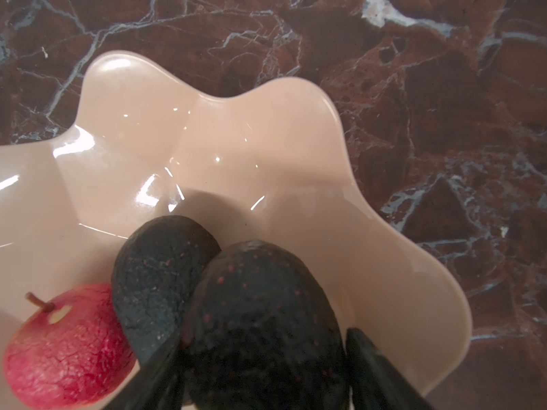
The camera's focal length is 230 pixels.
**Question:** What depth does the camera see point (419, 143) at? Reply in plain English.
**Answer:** Point (419, 143) appears at a camera distance of 161 millimetres.

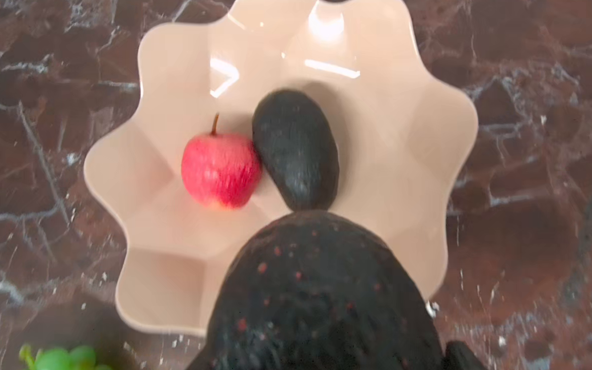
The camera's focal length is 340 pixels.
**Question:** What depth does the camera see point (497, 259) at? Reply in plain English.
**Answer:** Point (497, 259) appears at a camera distance of 236 millimetres.

